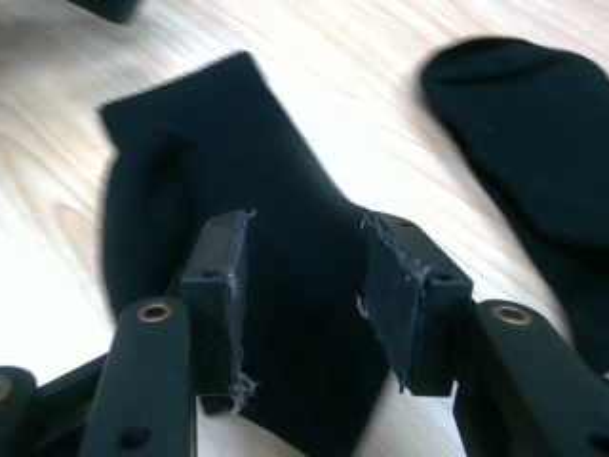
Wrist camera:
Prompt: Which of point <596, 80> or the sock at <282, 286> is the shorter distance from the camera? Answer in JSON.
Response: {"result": "sock at <282, 286>"}

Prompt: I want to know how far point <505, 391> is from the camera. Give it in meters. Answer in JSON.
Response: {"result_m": 0.058}

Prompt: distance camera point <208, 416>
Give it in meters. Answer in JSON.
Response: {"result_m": 0.116}

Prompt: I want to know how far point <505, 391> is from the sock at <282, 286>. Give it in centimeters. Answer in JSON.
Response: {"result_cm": 9.8}

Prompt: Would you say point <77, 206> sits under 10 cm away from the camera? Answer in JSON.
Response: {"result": false}

